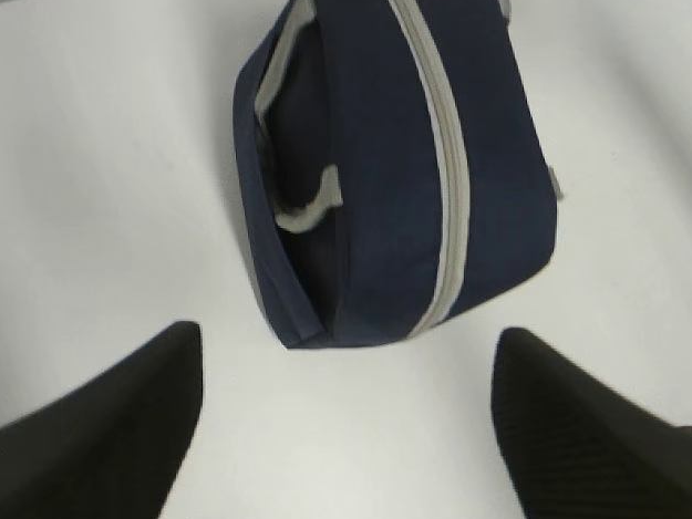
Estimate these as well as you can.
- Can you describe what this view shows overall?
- A dark navy fabric pouch or bag with light grey trim and a pale zipper lies on a plain white surface. Two dark, blurry gripper fingers reach in from the lower left and lower right corners. Nothing else stands out on the surface.
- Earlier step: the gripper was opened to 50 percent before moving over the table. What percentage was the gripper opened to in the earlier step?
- It was opened to 50 percent.
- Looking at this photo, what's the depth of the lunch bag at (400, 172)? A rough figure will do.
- 260 millimeters
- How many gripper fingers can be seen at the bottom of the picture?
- Two
